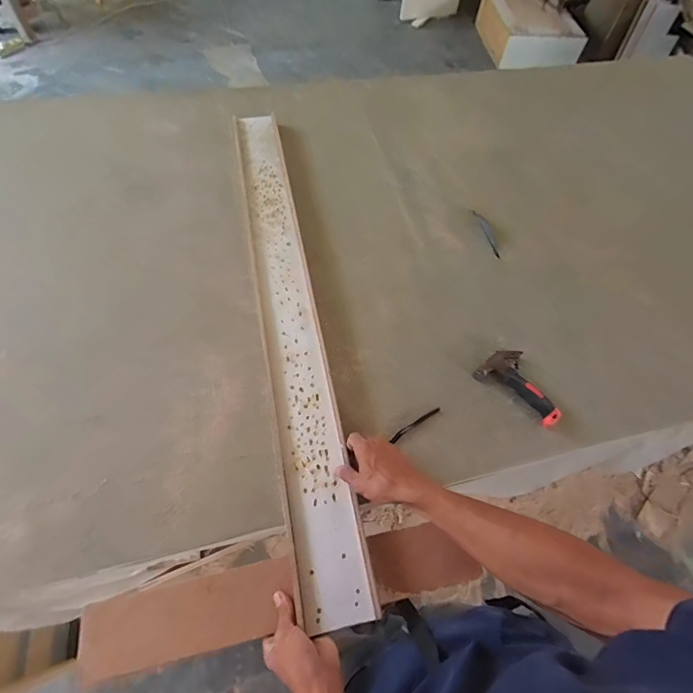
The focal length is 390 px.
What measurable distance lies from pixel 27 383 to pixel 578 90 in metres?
1.43

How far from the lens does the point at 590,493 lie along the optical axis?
4.596ft

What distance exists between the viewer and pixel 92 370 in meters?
0.69

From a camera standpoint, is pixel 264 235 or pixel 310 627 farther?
pixel 264 235

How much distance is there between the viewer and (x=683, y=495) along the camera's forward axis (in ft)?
4.39

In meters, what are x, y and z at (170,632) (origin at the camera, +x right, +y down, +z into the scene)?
(-0.231, 0.375, 0.506)

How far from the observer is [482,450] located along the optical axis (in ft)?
2.15

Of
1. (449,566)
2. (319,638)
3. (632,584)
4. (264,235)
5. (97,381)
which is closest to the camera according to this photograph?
(632,584)

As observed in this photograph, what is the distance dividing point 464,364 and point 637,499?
45.07 inches

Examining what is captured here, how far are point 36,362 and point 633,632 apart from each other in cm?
89.8

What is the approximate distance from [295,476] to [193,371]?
0.878 ft

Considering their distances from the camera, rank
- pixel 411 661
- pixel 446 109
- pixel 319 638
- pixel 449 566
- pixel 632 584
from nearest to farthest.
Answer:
pixel 632 584 < pixel 411 661 < pixel 319 638 < pixel 449 566 < pixel 446 109

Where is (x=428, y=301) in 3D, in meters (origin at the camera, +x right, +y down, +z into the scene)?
(0.172, -0.094, 0.807)

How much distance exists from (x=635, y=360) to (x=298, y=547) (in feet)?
2.27

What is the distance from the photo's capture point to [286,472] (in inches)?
24.06

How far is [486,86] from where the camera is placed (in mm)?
1054

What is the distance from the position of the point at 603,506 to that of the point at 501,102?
1.37 m

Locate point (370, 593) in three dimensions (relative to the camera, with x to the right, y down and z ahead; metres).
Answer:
(0.033, 0.341, 0.534)

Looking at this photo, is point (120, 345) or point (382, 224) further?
point (382, 224)

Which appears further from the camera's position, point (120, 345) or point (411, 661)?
point (120, 345)

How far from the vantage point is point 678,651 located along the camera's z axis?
27.7 centimetres

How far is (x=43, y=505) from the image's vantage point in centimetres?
57.4

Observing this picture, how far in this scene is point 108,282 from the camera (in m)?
0.75
